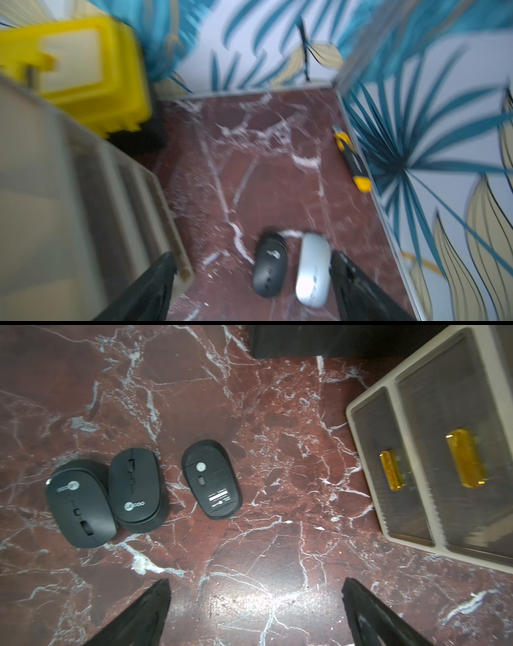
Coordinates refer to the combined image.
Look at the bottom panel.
| jaw tip to the overturned black mouse at <212, 479> distance | 150 mm |
